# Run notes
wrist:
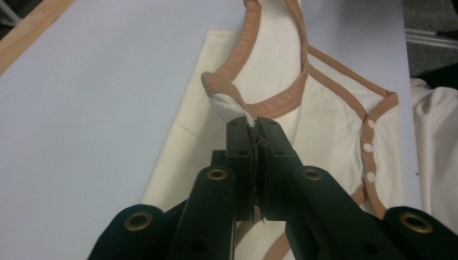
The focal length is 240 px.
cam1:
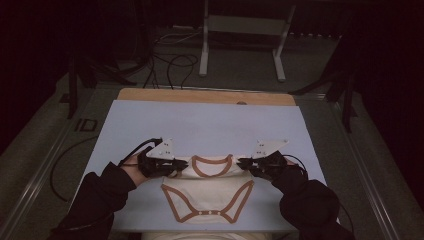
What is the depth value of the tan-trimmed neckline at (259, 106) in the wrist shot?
approximately 13.9 centimetres
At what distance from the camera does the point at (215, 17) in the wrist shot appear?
approximately 33.5 centimetres
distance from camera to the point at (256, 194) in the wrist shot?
approximately 9.0 centimetres
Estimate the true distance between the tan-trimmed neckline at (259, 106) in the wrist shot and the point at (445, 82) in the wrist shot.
approximately 33.7 centimetres
